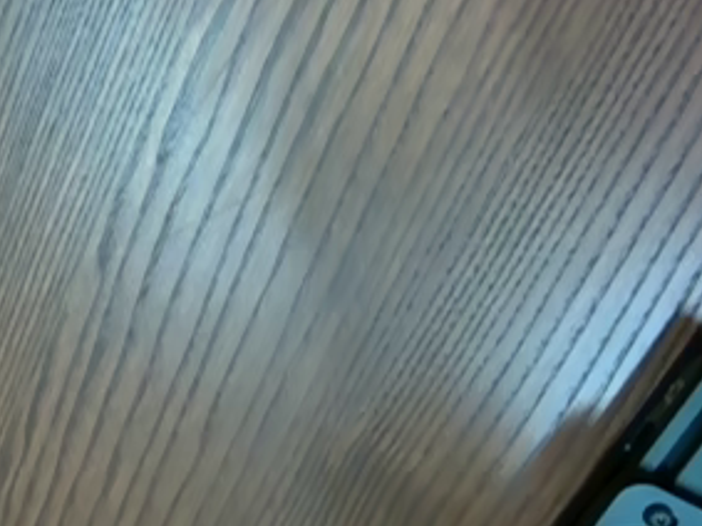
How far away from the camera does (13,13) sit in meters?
0.270

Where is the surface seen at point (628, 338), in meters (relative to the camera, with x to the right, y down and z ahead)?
(0.095, 0.027, 0.304)

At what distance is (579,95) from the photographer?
283 millimetres

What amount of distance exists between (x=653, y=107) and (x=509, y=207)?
54mm

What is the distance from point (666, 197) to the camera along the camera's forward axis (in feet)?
0.958

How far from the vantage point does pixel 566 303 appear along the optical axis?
300 mm

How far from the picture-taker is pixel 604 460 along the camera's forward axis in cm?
31.5

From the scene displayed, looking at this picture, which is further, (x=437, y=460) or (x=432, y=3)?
(x=437, y=460)

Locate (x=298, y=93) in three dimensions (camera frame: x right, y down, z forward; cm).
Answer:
(-1.9, -5.8, 28.0)

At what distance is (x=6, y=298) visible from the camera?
29.6cm

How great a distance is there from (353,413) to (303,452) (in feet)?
0.084

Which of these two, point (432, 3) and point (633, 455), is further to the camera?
point (633, 455)

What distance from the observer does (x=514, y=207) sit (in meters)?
0.291

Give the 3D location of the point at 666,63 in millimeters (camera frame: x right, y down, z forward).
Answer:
(99, -64, 281)

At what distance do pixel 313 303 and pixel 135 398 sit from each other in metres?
0.080

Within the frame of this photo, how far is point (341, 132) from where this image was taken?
28.4cm

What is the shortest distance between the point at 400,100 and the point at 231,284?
8.8cm

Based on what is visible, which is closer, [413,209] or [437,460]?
[413,209]

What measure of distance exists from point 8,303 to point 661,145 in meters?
0.239

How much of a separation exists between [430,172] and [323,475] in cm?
12.3

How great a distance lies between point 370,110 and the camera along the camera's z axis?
28.2 cm
